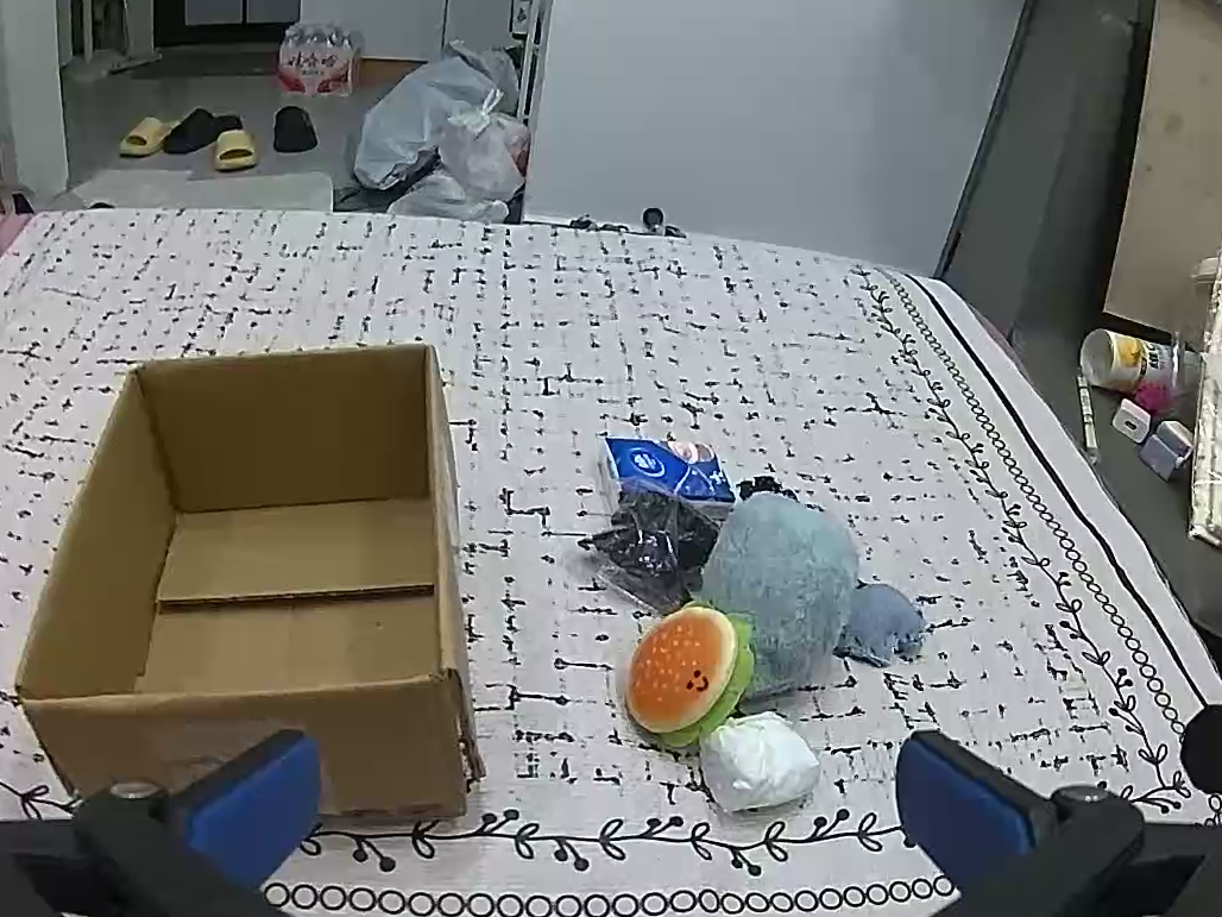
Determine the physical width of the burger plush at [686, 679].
about 5.0 cm
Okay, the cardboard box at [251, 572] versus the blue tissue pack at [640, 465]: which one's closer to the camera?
the cardboard box
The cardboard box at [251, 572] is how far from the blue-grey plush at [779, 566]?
about 25.3 cm
